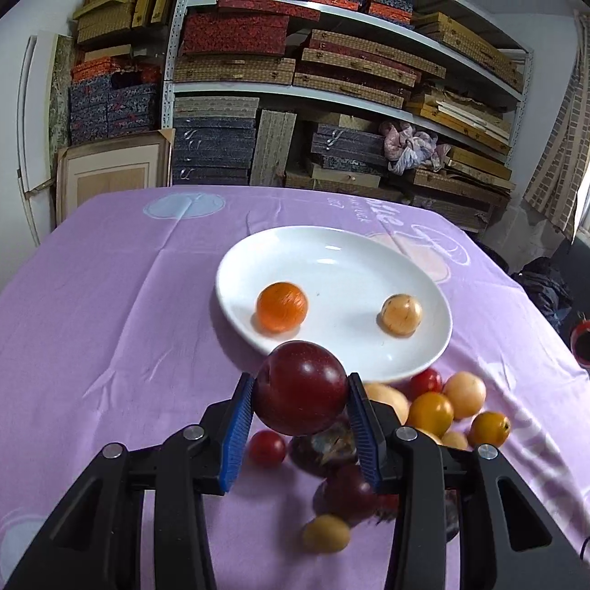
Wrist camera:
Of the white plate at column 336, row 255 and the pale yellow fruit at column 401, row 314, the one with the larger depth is the white plate.
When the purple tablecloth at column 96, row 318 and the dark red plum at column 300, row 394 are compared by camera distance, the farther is the purple tablecloth.
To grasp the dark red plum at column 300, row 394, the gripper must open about 0.036 metres.
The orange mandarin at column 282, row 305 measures 0.045 metres across.
